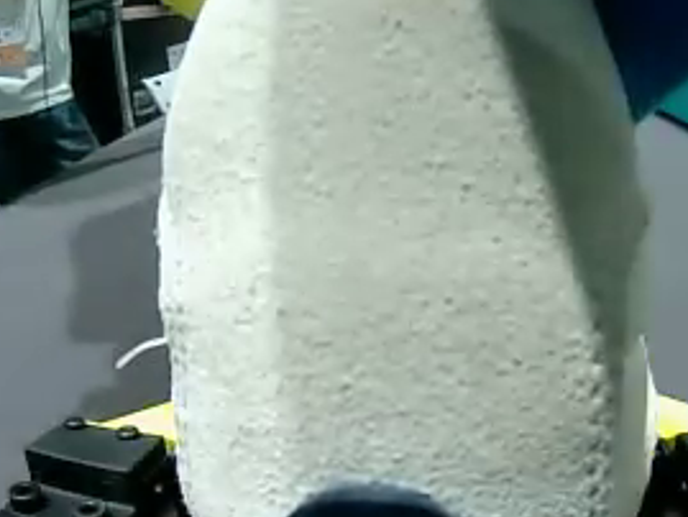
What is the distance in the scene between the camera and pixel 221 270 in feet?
0.202

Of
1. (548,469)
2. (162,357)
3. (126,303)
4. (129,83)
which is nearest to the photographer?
(548,469)

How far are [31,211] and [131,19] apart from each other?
5.911 feet

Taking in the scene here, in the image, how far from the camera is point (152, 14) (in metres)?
1.931

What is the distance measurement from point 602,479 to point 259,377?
4.0 centimetres

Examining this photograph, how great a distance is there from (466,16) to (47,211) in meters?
0.418

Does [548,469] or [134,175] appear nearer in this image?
[548,469]

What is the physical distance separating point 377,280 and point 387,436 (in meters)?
0.016

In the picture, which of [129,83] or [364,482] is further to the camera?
[129,83]

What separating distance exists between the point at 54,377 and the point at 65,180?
0.339 m

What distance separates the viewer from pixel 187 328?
0.065 m

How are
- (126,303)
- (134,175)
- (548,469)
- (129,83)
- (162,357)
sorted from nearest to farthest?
(548,469), (162,357), (126,303), (134,175), (129,83)

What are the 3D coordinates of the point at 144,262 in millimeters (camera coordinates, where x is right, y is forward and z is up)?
(-109, 283, -4)

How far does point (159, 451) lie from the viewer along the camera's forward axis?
3.31 inches

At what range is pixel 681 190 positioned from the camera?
0.290m

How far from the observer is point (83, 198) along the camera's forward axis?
404mm

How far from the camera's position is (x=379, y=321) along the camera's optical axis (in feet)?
0.180

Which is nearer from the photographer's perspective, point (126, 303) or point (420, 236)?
point (420, 236)

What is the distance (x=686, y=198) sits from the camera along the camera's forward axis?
0.909 feet

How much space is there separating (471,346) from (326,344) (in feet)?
0.049

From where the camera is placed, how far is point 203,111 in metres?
0.062

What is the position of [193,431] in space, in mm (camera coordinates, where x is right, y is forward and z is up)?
(-20, 65, -22)

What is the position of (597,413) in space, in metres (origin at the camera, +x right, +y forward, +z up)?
(0.027, 0.053, -0.018)
